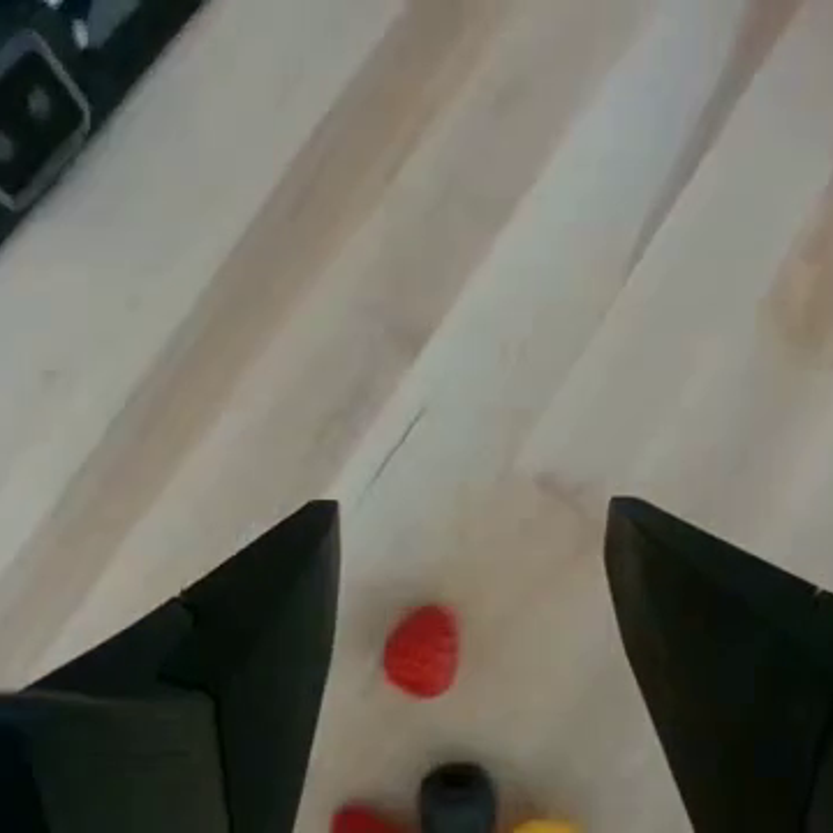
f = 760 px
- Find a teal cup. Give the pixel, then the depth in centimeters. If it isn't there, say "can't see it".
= can't see it
